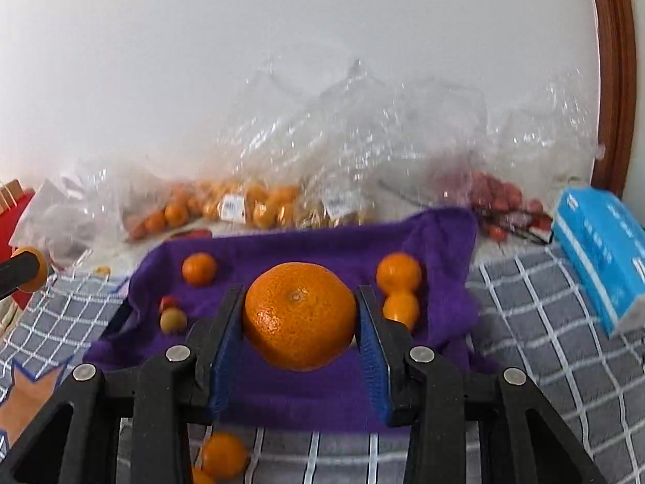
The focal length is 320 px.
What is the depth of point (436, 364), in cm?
7.1
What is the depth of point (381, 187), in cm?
37.1
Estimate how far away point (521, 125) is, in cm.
36.5
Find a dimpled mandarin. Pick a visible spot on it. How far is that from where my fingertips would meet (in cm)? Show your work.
Where the fingertips would meet: at (302, 301), depth ≈ 12.9 cm
Dimpled mandarin: at (300, 315), depth ≈ 9.8 cm
Forward = object depth − fingertip depth = 9.8 − 12.9 = -3.1 cm
Right of the fingertips ≈ -0.1 cm
Down from the fingertips ≈ -0.4 cm
Distance = √(forward² + right² + down²) = √((-3.1)² + (-0.1)² + (-0.4)²) = 3.1 cm
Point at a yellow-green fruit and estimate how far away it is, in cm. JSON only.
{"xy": [172, 320], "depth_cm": 29.0}
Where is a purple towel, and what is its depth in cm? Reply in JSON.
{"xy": [310, 389], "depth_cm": 22.4}
